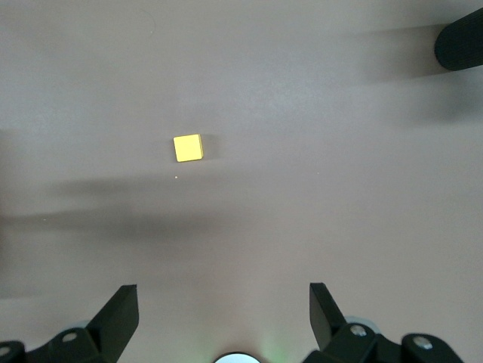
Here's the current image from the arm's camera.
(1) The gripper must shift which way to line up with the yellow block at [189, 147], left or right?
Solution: left
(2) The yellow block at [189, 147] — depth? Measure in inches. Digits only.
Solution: 22.8
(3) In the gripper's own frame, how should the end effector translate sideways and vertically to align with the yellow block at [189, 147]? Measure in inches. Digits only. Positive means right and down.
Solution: [-3.7, -3.1]
